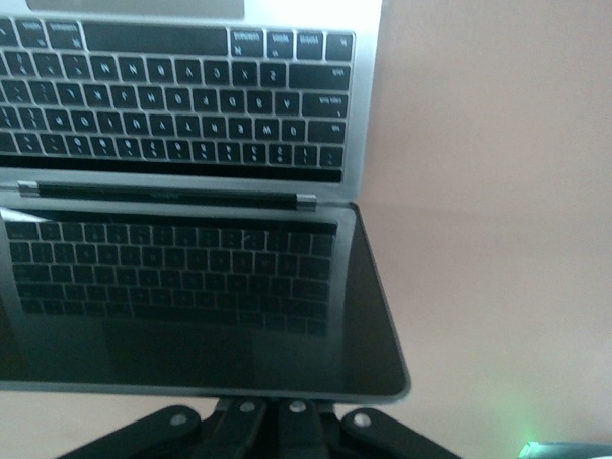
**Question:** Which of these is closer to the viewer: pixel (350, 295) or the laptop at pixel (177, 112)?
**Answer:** pixel (350, 295)

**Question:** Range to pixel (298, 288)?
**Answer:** 21.0 cm

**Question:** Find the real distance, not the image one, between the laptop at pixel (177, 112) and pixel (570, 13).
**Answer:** 26.6 cm

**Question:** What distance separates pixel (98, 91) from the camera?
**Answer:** 27.4 cm

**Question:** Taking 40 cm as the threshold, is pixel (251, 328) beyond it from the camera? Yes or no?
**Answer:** no

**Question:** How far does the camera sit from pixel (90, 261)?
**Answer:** 23.2 cm

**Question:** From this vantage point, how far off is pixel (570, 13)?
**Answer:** 24.5 cm

